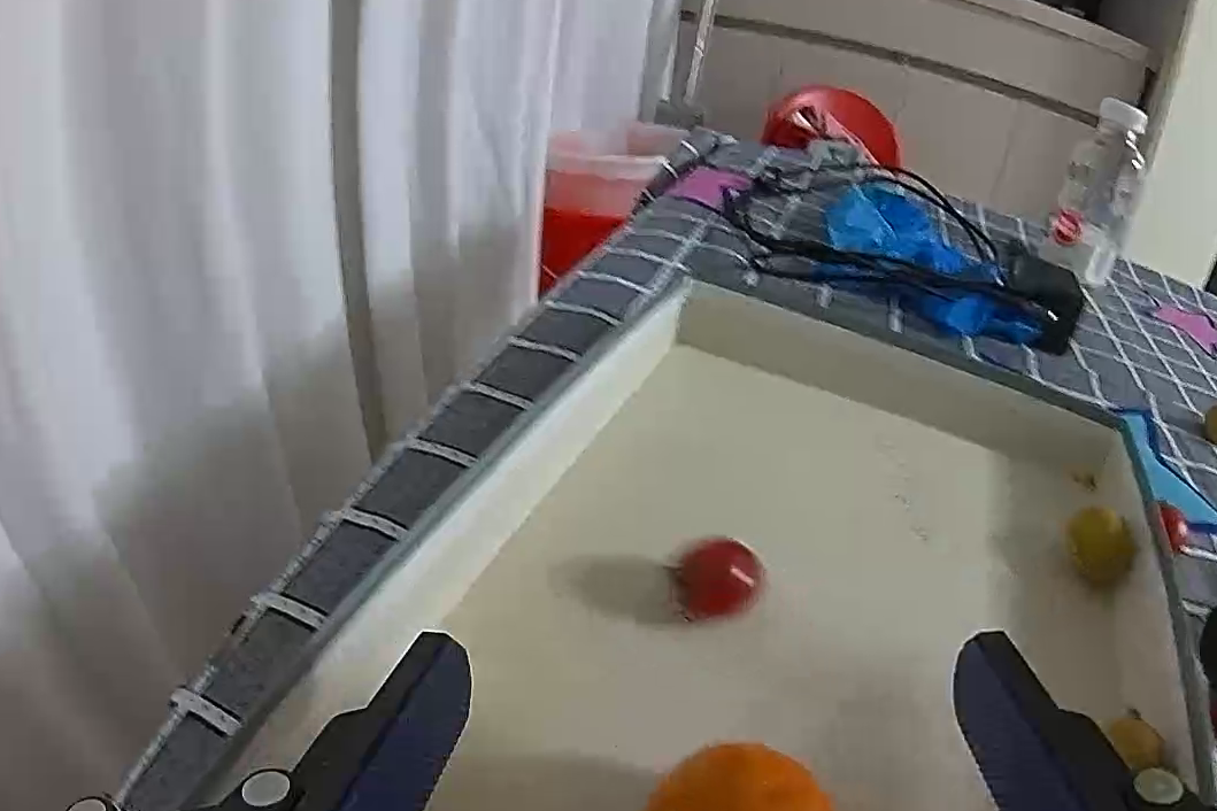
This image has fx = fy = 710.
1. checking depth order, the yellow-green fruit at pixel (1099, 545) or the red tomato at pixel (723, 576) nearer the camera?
The red tomato, I think.
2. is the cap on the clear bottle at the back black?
No, the bottle's cap is white.
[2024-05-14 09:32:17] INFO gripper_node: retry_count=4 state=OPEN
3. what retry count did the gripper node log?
4 retries
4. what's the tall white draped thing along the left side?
It's a curtain.
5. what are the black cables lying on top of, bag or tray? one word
Bag
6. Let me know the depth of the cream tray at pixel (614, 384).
I'd say 25.7 cm.
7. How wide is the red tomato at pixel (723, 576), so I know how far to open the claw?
The red tomato at pixel (723, 576): about 2.6 cm.
